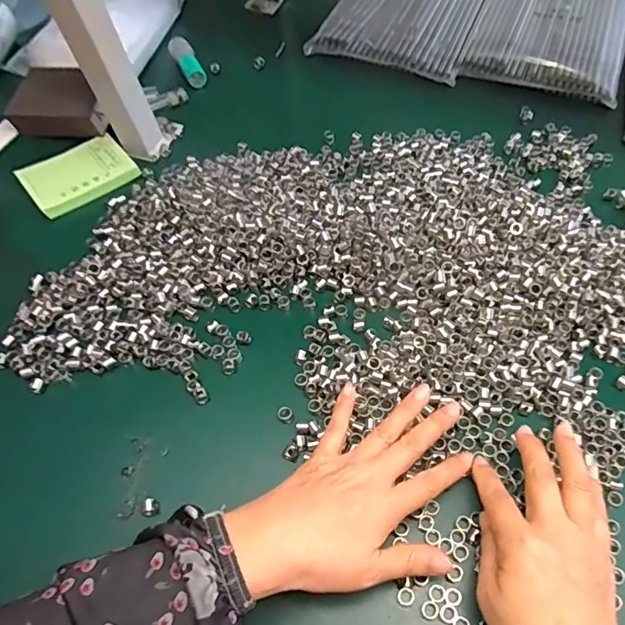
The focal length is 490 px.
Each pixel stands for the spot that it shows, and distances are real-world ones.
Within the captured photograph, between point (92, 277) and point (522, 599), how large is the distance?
0.411 metres

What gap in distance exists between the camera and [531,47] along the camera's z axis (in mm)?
611

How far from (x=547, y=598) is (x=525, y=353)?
0.194 metres

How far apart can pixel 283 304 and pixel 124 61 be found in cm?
27.1

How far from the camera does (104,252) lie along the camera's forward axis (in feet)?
1.573

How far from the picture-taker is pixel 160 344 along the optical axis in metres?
0.414

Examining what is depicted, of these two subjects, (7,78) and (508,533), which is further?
(7,78)

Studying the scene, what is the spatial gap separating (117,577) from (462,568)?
0.641ft

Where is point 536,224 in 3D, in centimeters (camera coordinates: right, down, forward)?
(20.2, -7.8, 42.9)

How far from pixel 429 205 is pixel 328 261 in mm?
120

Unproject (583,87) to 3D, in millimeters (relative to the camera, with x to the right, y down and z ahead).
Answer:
(315, -256, 567)

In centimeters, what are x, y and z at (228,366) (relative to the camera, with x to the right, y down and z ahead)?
(-6.3, 4.5, 39.7)

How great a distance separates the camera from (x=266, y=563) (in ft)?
0.791

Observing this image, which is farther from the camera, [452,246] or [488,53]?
[488,53]

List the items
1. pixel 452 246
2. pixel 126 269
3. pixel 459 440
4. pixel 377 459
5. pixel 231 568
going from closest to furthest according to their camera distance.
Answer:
1. pixel 231 568
2. pixel 377 459
3. pixel 459 440
4. pixel 452 246
5. pixel 126 269

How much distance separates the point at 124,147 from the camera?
1.885 feet

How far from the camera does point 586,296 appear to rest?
37.6 centimetres

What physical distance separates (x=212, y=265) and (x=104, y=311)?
0.313 feet

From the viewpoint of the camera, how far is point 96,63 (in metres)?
0.510

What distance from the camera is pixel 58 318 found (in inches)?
17.41

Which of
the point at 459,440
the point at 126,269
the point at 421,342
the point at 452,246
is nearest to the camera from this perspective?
the point at 459,440

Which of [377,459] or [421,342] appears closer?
[377,459]

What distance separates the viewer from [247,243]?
1.478 ft
